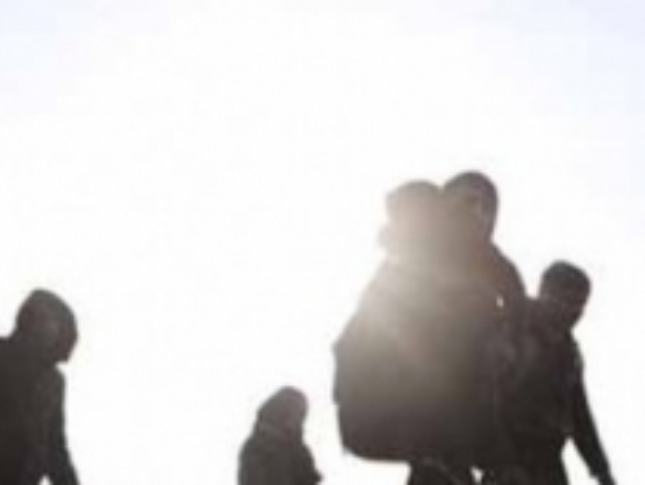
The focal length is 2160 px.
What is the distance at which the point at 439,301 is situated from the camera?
848cm

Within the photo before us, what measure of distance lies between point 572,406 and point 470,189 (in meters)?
2.26

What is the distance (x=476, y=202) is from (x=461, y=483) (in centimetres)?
114

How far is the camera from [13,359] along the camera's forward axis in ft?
36.5

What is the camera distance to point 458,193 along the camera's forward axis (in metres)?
8.64

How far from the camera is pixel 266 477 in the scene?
1498 cm

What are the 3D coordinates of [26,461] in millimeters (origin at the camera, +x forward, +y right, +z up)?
(11248, -1513, -1127)

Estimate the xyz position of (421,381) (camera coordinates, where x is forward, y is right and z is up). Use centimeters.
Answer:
(839, 38, -54)

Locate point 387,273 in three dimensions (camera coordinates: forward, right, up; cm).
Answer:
(860, 26, -12)

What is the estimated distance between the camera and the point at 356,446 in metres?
8.46

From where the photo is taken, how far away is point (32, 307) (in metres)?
11.1

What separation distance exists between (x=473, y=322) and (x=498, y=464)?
1.89 feet

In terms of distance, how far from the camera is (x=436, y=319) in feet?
27.7

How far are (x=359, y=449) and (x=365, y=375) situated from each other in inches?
11.5

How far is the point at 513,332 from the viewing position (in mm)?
8771

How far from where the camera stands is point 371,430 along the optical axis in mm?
8445
